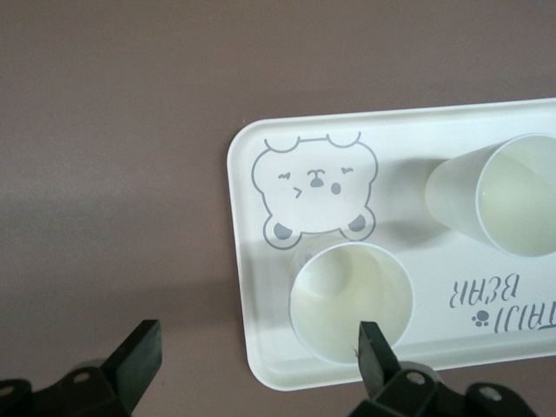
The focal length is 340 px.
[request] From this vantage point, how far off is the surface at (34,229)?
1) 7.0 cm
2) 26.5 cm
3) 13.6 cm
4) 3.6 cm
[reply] 2) 26.5 cm
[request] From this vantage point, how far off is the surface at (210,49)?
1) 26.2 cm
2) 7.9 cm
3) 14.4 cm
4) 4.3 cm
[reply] 1) 26.2 cm
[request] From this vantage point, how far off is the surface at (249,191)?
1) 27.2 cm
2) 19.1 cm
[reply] 1) 27.2 cm
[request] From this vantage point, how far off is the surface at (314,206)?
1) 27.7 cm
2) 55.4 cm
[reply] 1) 27.7 cm
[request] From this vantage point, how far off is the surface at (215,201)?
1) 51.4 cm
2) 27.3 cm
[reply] 2) 27.3 cm
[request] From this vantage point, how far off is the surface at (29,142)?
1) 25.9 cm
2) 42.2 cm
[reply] 1) 25.9 cm
